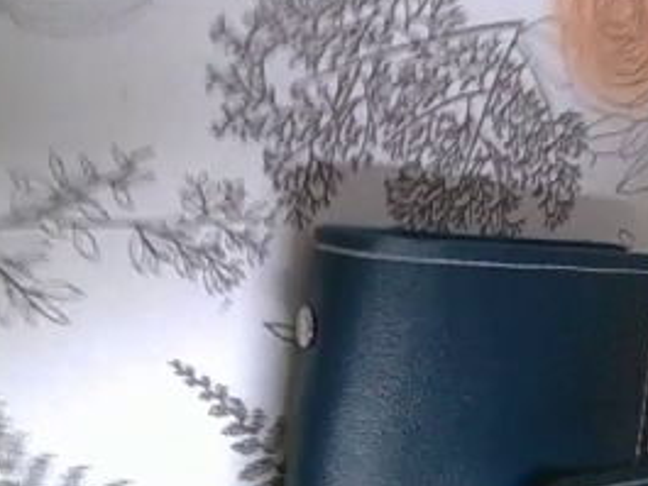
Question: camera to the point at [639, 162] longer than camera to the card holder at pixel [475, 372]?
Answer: Yes

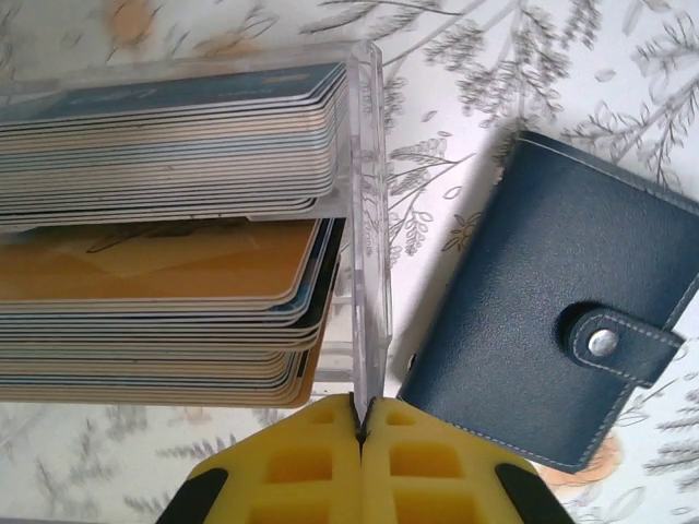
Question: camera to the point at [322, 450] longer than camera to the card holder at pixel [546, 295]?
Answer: No

